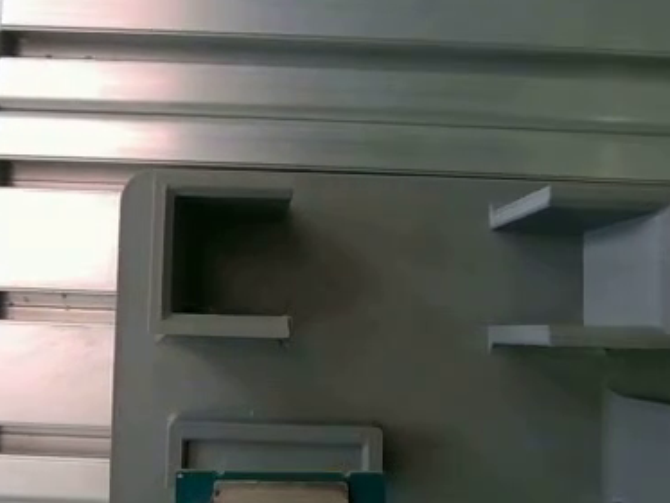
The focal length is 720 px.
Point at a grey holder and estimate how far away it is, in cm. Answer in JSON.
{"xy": [631, 239], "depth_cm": 18.3}
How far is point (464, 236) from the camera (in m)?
0.207
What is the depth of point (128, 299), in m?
0.206
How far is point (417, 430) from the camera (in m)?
0.204
